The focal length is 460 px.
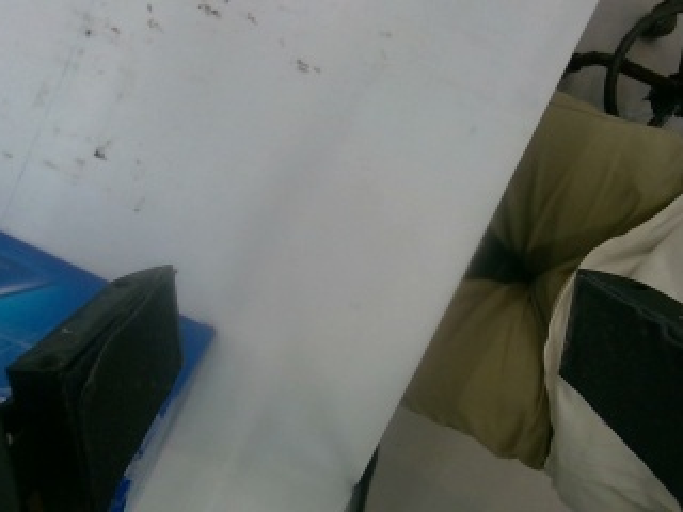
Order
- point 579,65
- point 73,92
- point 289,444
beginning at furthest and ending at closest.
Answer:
1. point 579,65
2. point 289,444
3. point 73,92

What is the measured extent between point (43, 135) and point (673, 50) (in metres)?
1.209

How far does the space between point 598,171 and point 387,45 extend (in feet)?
0.861

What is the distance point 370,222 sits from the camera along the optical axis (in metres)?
0.321

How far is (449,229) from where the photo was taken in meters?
0.328

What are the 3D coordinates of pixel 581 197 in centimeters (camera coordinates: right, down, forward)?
(23.3, -5.7, 45.7)

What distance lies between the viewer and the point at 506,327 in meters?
0.486

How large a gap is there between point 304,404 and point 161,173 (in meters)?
0.187

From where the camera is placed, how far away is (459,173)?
325mm

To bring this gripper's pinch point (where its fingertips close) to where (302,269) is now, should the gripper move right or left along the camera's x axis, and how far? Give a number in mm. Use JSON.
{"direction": "left", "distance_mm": 33}

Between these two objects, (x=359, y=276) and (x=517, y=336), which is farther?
(x=517, y=336)

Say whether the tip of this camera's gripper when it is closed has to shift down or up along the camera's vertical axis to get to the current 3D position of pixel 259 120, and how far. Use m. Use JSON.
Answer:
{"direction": "up", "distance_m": 0.097}

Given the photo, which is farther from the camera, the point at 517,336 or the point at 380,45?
the point at 517,336

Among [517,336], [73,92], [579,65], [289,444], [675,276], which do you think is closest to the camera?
[73,92]

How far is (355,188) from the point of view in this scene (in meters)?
0.318

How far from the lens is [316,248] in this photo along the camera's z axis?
0.319 m

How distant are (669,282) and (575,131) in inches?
6.38

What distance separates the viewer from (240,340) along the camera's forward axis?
319 mm

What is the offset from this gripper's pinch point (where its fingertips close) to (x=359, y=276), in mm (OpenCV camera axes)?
(7, 7, 211)

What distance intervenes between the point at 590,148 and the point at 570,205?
0.186ft

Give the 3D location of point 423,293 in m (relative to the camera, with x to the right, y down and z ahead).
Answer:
(0.058, 0.027, 0.331)

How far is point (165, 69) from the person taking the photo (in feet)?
0.968

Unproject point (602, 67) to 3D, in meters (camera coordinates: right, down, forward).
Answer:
(0.548, -0.396, 0.985)

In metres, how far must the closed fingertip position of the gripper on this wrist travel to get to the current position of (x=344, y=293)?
0.212

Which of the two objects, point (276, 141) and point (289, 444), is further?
point (289, 444)

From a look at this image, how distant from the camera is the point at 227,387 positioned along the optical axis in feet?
1.056

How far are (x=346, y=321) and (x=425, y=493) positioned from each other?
0.865 metres
